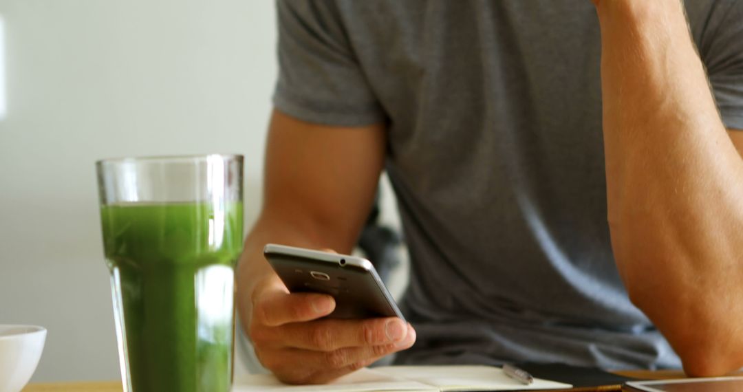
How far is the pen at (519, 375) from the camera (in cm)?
120.5
